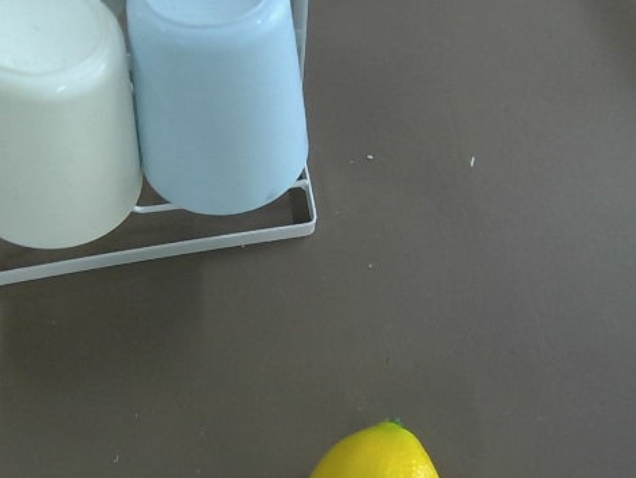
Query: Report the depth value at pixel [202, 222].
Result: 36.1 cm
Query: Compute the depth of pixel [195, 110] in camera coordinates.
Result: 23.0 cm
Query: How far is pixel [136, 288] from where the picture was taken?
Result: 34.2 cm
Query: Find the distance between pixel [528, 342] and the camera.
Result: 34.7 cm
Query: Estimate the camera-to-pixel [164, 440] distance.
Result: 31.2 cm
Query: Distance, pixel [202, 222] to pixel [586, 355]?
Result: 22.6 cm
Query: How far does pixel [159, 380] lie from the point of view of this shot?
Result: 32.4 cm
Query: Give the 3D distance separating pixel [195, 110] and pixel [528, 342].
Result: 22.3 cm
